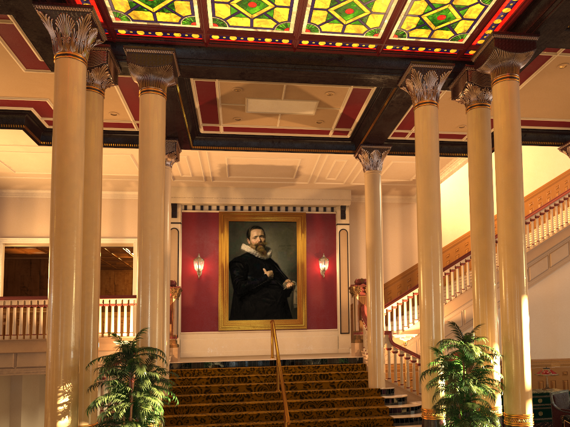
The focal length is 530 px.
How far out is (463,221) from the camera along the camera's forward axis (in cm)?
1644

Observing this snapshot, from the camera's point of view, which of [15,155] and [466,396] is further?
[15,155]

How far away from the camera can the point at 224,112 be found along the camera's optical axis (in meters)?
10.3

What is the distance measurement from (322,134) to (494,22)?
446 centimetres

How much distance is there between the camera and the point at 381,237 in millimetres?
10782

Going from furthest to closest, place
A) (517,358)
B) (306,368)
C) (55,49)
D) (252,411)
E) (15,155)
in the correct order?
1. (15,155)
2. (306,368)
3. (252,411)
4. (55,49)
5. (517,358)

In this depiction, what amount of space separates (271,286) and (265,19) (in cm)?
899

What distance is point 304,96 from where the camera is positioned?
31.8ft

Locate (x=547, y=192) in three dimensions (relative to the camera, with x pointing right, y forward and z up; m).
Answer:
(8.53, 16.91, 0.70)

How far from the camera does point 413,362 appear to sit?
10.3 m

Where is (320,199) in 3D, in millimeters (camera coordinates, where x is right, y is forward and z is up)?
(1042, 15562, 405)

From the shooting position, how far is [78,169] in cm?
652

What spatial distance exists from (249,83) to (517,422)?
261 inches

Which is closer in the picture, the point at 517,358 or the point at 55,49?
the point at 517,358

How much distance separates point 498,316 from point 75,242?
9638mm

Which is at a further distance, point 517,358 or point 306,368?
point 306,368

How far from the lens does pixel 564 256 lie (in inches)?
489

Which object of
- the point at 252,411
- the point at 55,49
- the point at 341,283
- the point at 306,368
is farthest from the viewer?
the point at 341,283

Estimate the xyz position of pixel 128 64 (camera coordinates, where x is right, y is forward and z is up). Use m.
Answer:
(-2.11, 7.61, 1.95)

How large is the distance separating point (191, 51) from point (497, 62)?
14.0ft

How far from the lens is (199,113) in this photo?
33.8 feet

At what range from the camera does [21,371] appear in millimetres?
10837

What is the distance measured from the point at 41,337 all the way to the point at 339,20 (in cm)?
846
